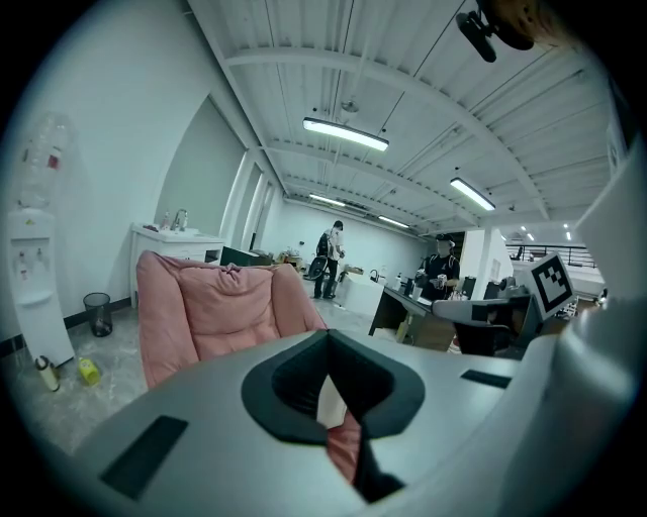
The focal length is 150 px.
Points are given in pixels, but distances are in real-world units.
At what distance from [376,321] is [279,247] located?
3465 mm

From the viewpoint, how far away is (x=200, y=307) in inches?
14.34

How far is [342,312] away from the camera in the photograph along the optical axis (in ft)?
8.328

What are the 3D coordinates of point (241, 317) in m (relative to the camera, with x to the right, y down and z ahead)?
(-0.292, 0.215, 0.481)

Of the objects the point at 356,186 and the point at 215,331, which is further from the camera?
the point at 356,186

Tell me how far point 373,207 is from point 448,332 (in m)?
3.844

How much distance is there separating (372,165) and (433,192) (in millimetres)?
1524

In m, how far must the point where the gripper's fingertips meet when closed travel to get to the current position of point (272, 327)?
0.572

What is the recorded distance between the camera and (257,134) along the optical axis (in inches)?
86.12

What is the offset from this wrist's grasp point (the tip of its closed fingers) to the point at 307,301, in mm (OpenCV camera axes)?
(-79, 147, 560)

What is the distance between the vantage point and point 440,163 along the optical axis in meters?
1.916

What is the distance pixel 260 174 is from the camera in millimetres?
3420

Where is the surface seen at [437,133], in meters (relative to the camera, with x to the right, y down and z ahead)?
(1.512, -1.649, 1.408)

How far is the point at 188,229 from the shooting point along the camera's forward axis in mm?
1555

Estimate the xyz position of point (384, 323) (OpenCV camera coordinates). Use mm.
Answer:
(756, 828, 1728)

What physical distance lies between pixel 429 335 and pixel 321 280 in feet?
6.967

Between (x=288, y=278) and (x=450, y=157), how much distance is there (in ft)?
9.370

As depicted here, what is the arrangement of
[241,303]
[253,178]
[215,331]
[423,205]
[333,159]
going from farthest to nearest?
1. [423,205]
2. [253,178]
3. [333,159]
4. [241,303]
5. [215,331]

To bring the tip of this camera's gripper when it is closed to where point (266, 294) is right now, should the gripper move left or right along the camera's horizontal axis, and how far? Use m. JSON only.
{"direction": "left", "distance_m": 0.246}

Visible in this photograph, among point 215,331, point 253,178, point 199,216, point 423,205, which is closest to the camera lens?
point 215,331

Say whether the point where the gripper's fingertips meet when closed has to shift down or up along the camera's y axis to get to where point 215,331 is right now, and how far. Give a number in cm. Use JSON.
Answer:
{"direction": "down", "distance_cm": 18.3}

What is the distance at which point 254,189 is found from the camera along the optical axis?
11.120 ft

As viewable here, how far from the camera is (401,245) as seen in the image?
14.026 feet

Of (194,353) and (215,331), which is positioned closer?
(194,353)

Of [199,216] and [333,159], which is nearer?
[199,216]

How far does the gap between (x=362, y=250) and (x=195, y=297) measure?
421.1 centimetres

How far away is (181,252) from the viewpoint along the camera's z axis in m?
1.097
